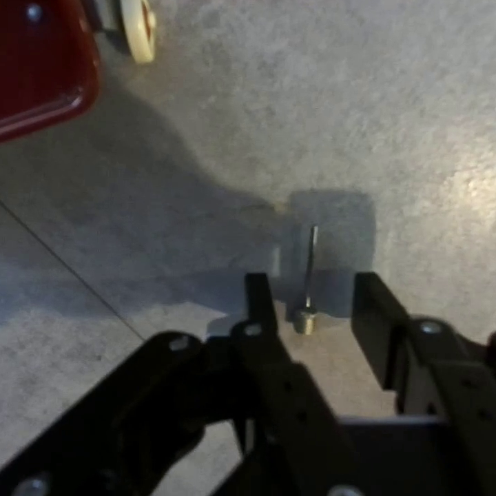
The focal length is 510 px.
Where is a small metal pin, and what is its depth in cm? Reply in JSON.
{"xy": [306, 314], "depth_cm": 17.7}
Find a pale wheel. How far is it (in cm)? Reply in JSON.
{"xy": [144, 54], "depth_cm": 13.6}
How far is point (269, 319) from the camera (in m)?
0.134
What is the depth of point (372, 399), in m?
0.193
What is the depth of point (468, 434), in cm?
8.2
